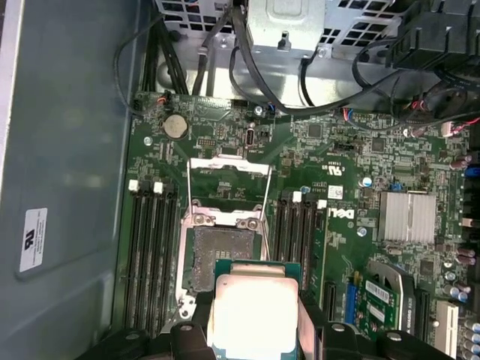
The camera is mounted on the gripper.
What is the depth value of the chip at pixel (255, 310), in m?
about 0.149 m
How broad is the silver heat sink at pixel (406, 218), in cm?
about 4.7 cm
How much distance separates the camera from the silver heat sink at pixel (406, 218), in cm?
about 25.3 cm
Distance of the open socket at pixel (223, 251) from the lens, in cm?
about 25.5 cm
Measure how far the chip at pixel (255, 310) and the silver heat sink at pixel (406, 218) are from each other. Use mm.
about 174 mm
